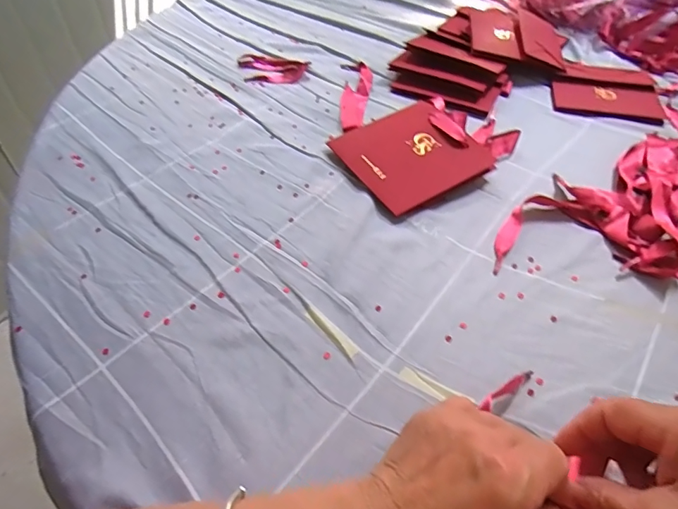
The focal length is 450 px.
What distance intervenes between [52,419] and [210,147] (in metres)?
0.338

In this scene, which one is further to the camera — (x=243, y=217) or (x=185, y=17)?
(x=185, y=17)

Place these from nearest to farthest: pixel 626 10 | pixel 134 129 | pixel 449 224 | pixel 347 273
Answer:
pixel 347 273 → pixel 449 224 → pixel 134 129 → pixel 626 10

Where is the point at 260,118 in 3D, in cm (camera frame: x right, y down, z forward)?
(-10.2, -17.8, 58.7)

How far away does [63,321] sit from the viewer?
1.227 feet

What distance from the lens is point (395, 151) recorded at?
1.685ft

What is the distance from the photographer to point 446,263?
0.428 m

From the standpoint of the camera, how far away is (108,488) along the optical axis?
0.288 m

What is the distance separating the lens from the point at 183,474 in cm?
30.2

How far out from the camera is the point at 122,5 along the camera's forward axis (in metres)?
1.439

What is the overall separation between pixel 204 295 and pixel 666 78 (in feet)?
2.486

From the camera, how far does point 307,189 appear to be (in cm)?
49.8

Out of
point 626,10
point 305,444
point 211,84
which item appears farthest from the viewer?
point 626,10

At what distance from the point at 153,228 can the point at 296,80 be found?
1.081 ft

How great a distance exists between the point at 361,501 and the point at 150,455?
0.167 meters

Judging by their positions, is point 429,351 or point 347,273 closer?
point 429,351

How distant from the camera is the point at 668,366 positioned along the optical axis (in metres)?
0.365

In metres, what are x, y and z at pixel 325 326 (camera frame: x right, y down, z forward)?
(-0.011, 0.060, 0.376)

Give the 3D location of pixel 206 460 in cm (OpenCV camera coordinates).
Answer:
(-9.0, 14.1, 30.9)

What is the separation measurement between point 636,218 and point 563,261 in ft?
0.326

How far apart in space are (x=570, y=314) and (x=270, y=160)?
35.5 cm

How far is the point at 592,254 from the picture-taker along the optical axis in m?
0.442

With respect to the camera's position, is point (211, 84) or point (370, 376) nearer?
point (370, 376)
